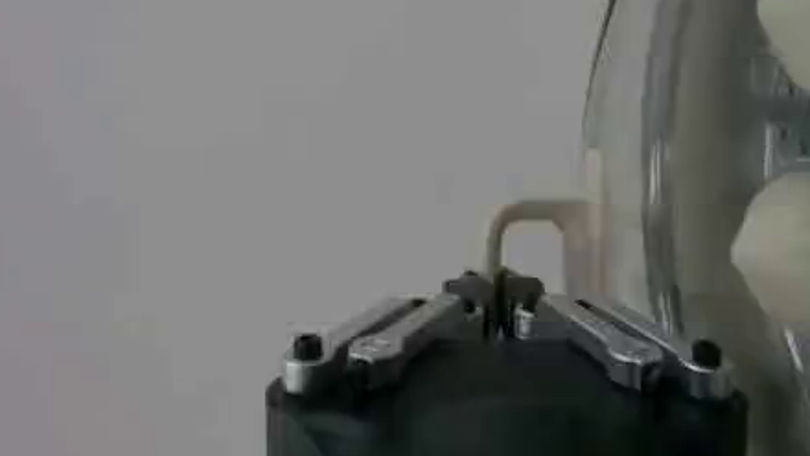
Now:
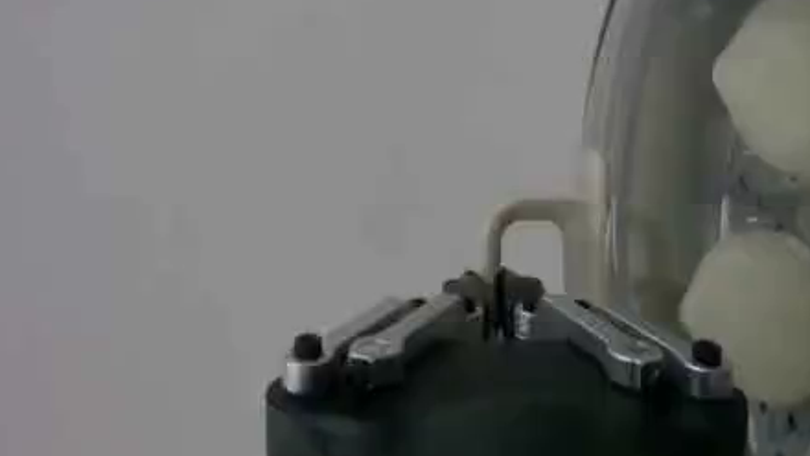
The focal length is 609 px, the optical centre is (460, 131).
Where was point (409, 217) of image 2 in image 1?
[444, 207]
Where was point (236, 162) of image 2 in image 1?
[272, 158]
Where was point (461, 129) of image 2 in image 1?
[492, 120]
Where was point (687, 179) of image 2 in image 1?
[727, 141]
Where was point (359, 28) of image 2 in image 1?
[389, 25]
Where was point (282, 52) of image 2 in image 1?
[315, 50]
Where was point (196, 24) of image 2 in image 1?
[231, 27]
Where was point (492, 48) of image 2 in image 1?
[520, 40]
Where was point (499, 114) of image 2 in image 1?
[530, 104]
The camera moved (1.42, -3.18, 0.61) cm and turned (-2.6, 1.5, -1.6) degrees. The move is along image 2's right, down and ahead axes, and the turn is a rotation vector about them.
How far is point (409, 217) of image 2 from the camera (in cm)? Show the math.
In image 1: (444, 207)
Lens distortion: small
With the camera's turn undone = (444, 207) rotated by (2.6, -1.5, 1.6) degrees = (426, 178)
Disparity in y = 178 - 217 = -39 px
Pixels from centre = 178 - 131 = 47 px
Depth = (focal length * move down - pixels from centre * move ahead) / disparity = (609 * (-3.18) - 47 * 0.61) / (-39) = (-1936.62 - 28.67) / (-39) = -1965.29 / (-39) = 50.4 cm
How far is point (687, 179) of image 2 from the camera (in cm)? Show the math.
In image 1: (727, 141)
Lens distortion: small
With the camera's turn undone = (727, 141) rotated by (2.6, -1.5, 1.6) degrees = (708, 121)
Disparity in y = 121 - 179 = -58 px
Pixels from centre = 121 - 131 = -10 px
Depth = (focal length * move down - pixels from centre * move ahead) / disparity = (609 * (-3.18) - (-10) * 0.61) / (-58) = (-1936.62 - (-6.1)) / (-58) = -1930.52 / (-58) = 33.3 cm
